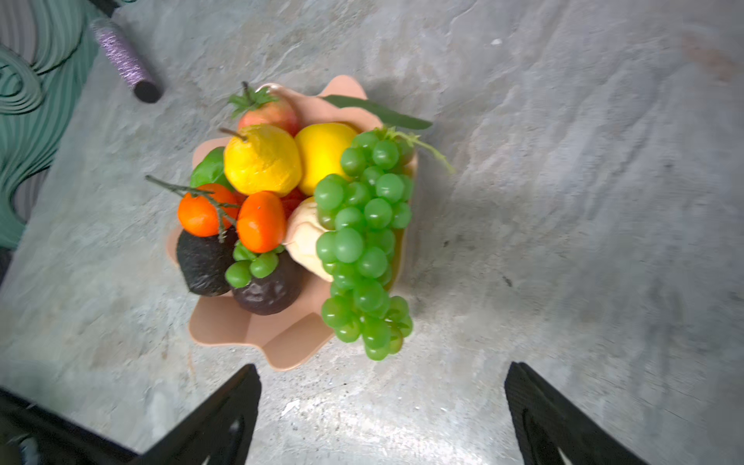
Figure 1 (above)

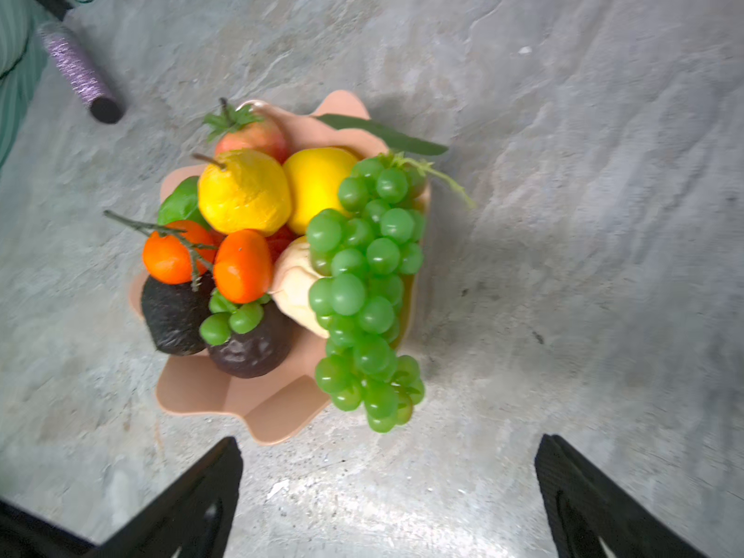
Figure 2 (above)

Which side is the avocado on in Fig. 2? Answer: Left.
